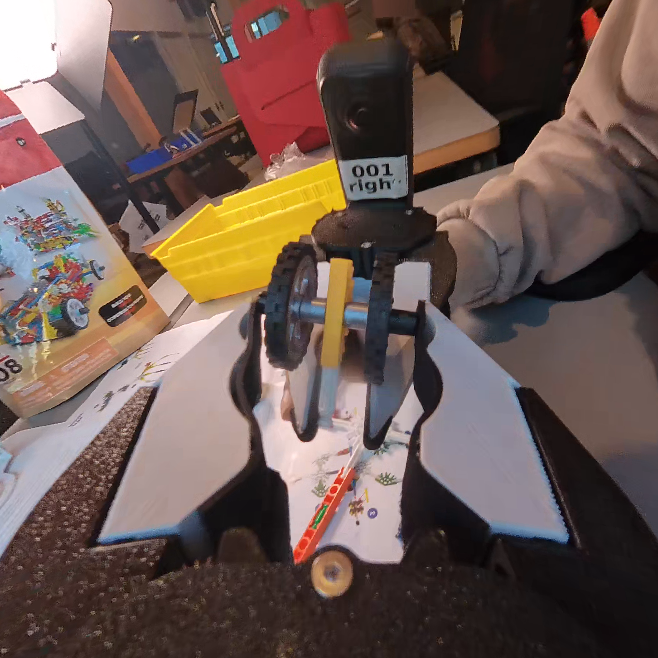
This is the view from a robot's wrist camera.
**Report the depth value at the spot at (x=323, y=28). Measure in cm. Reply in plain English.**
In camera coordinates, the spot at (x=323, y=28) has a depth of 87.4 cm.

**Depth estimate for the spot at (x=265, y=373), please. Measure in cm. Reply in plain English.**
The z-distance from the camera to the spot at (x=265, y=373) is 39.3 cm.

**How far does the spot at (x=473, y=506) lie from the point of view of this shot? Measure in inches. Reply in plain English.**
The distance from the camera to the spot at (x=473, y=506) is 2.5 in.

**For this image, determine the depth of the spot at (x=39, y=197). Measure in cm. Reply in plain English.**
The spot at (x=39, y=197) is at a depth of 47.3 cm.

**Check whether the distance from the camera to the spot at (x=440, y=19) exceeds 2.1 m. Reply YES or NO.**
YES

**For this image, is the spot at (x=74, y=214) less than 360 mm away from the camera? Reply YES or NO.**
NO

